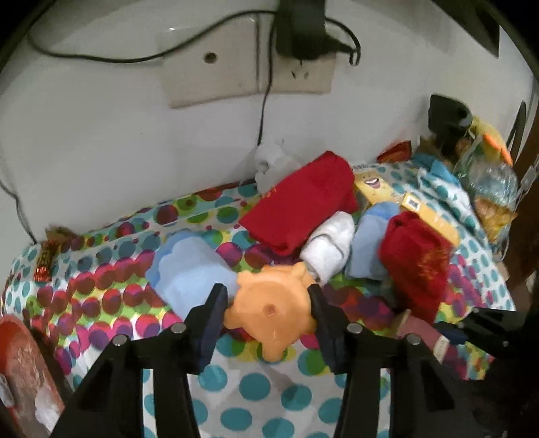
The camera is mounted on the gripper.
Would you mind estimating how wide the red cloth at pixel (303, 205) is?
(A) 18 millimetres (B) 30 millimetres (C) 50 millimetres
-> (C)
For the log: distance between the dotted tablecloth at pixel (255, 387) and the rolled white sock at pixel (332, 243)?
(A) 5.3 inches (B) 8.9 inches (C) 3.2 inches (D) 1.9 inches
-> (A)
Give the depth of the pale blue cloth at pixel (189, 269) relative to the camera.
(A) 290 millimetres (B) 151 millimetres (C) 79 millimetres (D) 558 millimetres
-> (B)
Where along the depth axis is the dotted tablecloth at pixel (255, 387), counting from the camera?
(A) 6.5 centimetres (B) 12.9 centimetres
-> (B)
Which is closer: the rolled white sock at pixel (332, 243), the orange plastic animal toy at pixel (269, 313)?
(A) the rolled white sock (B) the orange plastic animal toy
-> (B)
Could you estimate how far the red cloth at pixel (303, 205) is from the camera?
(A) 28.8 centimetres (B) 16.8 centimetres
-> (B)
